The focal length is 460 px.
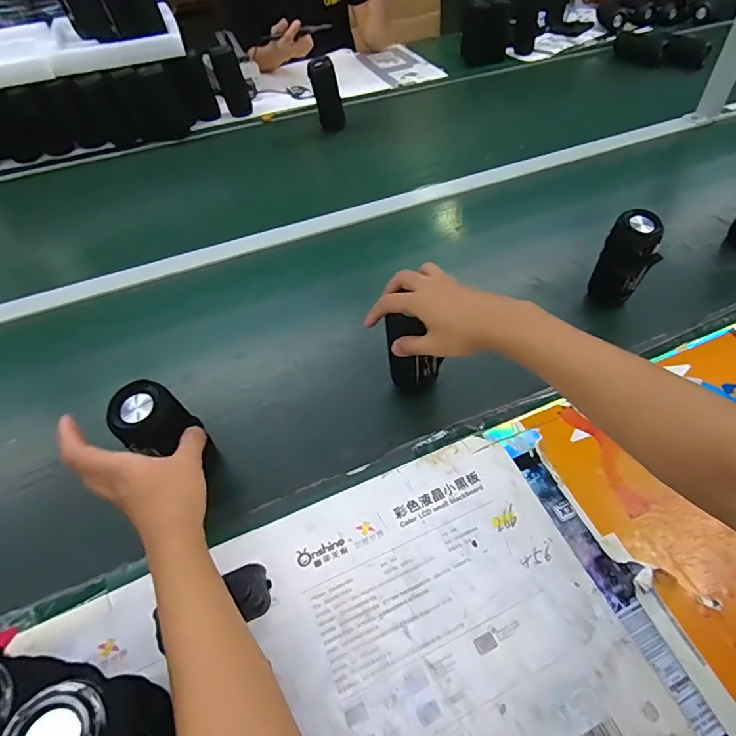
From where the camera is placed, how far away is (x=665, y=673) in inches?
16.27

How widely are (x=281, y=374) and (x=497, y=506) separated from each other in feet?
1.138

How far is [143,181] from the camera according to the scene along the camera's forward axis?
4.223ft

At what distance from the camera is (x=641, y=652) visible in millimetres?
422

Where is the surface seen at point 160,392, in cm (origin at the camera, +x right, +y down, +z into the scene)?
(-21.9, 2.5, 50.9)

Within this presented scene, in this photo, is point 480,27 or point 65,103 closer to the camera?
point 65,103

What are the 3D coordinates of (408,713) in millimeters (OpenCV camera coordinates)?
(37, 308, 420)

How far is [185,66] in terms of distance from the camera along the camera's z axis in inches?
46.04

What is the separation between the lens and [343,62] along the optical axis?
1.447 m

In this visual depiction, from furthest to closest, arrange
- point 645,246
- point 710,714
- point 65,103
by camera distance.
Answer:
point 65,103 → point 645,246 → point 710,714

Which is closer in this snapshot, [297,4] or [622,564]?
[622,564]

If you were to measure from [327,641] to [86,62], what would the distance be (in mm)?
1294

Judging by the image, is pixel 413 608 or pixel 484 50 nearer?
pixel 413 608

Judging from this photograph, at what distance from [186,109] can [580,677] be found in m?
1.402

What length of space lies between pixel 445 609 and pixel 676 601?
23.0 cm

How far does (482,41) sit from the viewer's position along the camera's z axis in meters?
1.399

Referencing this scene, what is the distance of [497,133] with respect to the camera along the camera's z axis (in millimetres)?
1405

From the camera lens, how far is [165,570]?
40.7 cm

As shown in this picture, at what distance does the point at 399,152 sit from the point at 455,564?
1.227 metres

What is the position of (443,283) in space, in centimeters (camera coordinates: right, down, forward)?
(8.3, -9.3, 49.1)

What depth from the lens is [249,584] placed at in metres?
0.482

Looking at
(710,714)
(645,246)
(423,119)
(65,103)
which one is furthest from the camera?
(423,119)

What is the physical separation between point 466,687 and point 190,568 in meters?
0.270
